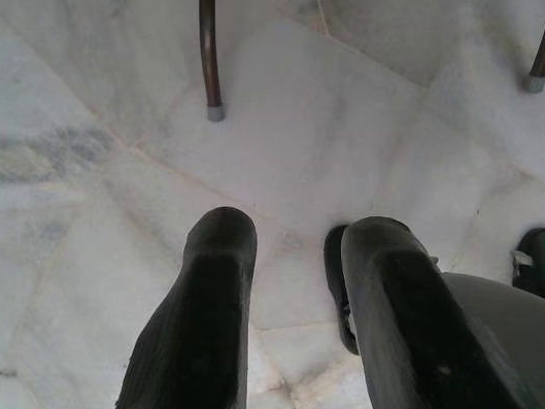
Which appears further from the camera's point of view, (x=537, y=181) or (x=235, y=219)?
(x=537, y=181)

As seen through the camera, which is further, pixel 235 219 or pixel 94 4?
pixel 94 4

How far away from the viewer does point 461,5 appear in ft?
2.050

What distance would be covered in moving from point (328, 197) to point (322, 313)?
173 millimetres

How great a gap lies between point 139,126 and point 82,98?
0.100 meters

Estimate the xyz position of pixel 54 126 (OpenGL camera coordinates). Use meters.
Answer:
(-0.339, 0.121, -0.669)

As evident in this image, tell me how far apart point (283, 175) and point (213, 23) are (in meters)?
0.227

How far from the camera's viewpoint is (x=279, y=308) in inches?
25.36

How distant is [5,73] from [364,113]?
1.829ft

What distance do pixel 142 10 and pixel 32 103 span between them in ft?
0.735

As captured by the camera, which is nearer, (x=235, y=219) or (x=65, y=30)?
(x=235, y=219)

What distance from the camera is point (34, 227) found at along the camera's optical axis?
2.219 feet

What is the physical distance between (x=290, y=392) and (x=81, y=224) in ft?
1.346

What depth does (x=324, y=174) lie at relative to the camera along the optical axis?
0.635 metres

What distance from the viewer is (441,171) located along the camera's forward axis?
0.625 meters

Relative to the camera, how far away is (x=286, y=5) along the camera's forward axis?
639 mm

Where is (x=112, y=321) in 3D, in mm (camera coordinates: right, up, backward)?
(-250, -184, -670)

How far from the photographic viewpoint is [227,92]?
0.644 metres

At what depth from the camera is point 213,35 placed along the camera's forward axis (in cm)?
55.1

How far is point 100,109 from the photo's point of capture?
2.170 ft

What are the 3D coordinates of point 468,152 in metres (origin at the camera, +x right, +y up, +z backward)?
(0.281, 0.074, -0.623)
